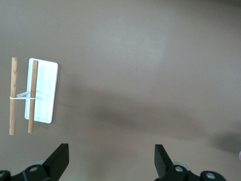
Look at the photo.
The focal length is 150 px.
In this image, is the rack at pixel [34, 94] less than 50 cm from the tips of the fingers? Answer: Yes
